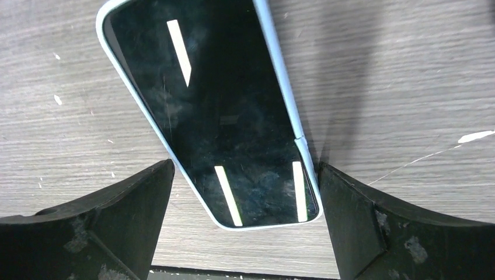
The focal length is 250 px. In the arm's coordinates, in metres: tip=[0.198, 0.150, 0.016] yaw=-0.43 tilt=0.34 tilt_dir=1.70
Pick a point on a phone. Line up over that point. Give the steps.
Phone: pixel (193, 51)
Spot straight below the gripper: (243, 169)
Gap right in the picture ≈ -0.021 m
Gap up in the picture ≈ 0.069 m
Picture right, in the arm's axes = (cos(yaw), sin(yaw)) = (cos(-0.43), sin(-0.43)) = (0.909, -0.417)
Picture up, in the arm's axes = (-sin(yaw), cos(yaw)) = (0.417, 0.909)
Move = gap right × picture right + gap up × picture up = -0.021 × (0.909, -0.417) + 0.069 × (0.417, 0.909) = (0.010, 0.071) m
Target = tip + move = (0.198, 0.150) + (0.010, 0.071) = (0.208, 0.221) m
Distance to move = √(0.010² + 0.071²) = 0.072 m
Lined up before the move (within 0.02 m)? 0.072 ≥ 0.02, so no
